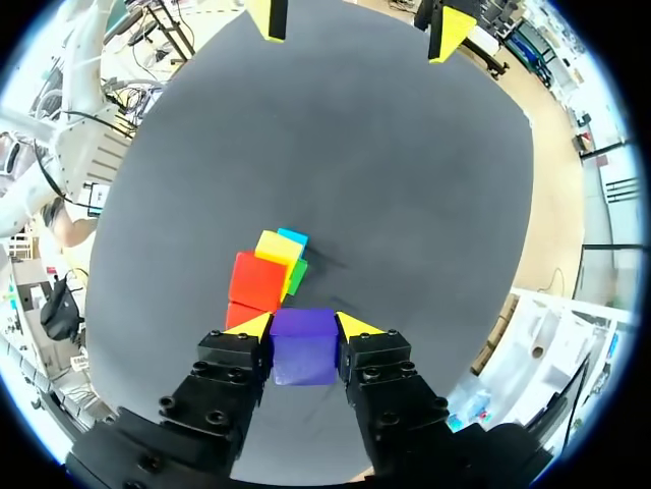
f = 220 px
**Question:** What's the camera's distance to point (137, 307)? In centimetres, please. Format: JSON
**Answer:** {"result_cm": 24}

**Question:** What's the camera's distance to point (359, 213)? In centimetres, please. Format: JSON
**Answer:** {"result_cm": 24}

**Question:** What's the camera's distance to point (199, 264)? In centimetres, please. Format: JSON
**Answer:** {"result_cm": 24}

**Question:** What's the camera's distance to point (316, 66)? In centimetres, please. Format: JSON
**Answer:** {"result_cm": 24}

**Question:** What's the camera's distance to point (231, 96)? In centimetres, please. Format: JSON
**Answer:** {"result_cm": 24}

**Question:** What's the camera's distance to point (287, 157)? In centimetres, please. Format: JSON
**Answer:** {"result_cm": 24}

